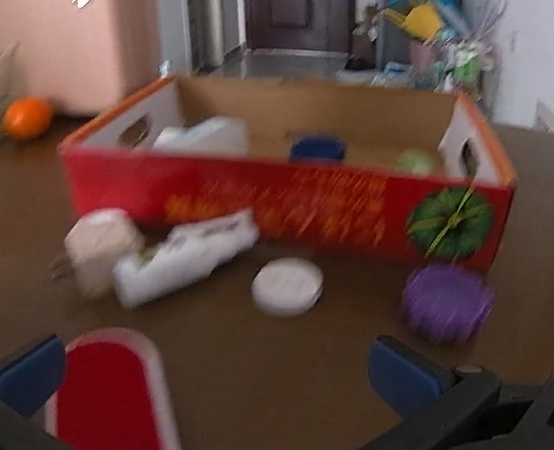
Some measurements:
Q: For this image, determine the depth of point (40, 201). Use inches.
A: about 15.6 inches
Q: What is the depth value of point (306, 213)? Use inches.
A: about 12.3 inches
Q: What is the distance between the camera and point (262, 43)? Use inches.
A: about 184.7 inches
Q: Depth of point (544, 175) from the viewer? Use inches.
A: about 18.2 inches
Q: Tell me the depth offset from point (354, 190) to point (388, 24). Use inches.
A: about 97.8 inches
